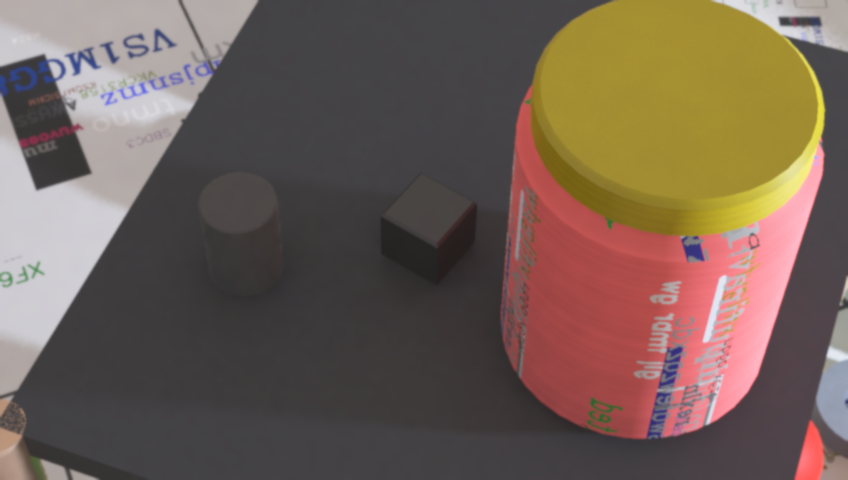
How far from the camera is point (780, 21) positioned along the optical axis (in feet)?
4.056

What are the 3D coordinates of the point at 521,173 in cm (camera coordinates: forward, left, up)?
(44.6, -2.7, 1.9)

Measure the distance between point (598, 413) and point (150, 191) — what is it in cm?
18.1

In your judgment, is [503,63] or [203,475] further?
[503,63]

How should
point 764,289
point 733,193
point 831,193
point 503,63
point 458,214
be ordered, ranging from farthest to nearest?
point 503,63
point 831,193
point 458,214
point 764,289
point 733,193

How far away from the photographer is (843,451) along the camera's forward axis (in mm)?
999

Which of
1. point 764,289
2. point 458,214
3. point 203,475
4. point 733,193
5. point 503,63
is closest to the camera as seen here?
point 733,193

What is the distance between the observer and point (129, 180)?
1.134m

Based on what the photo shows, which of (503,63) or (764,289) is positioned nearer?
(764,289)

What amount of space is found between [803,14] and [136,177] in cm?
52.8

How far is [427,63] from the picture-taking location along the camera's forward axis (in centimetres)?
60.2

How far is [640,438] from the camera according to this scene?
19.86 inches

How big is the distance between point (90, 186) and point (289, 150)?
0.586 m

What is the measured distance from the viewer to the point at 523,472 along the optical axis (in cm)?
49.7

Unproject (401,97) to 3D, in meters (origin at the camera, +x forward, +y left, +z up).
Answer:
(0.592, 0.008, 0.053)

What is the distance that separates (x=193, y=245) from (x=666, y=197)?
19.8 centimetres

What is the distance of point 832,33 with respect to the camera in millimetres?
1229

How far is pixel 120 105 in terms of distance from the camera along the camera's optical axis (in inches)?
46.36

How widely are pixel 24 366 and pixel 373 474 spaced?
23.45 inches

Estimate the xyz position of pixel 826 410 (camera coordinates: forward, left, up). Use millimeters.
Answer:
(1001, -253, -107)

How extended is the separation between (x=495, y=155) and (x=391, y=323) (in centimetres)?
8.2

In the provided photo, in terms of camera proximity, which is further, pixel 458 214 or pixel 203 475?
pixel 458 214

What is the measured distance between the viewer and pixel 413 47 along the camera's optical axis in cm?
60.7
